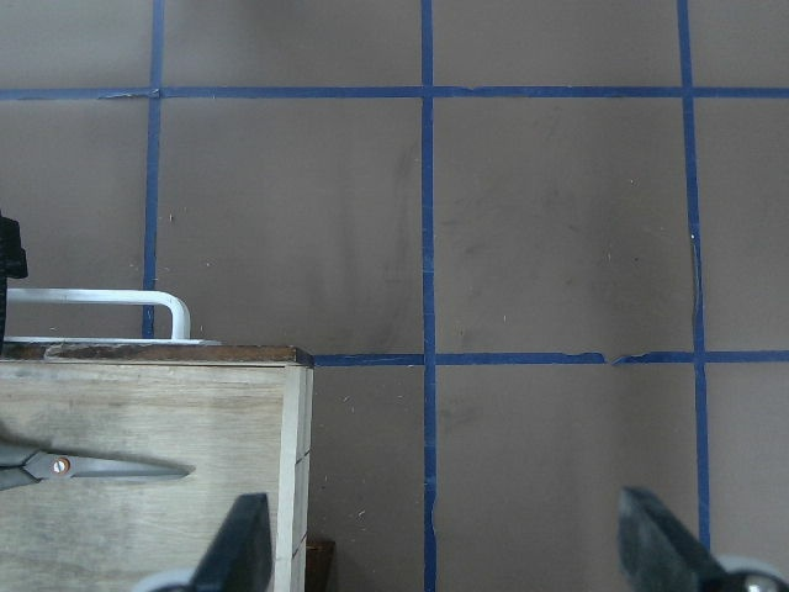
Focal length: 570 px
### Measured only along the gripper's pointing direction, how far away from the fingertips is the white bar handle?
192 millimetres.

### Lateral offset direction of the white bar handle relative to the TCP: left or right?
Left.

